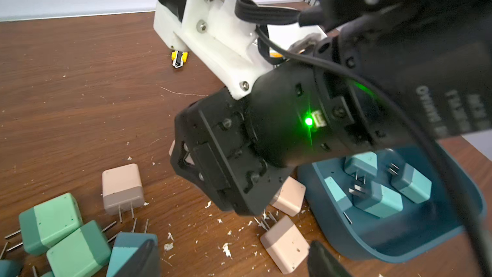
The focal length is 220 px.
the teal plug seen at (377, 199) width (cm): 4.2
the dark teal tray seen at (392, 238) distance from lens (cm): 30.0
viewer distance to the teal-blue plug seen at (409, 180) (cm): 33.5
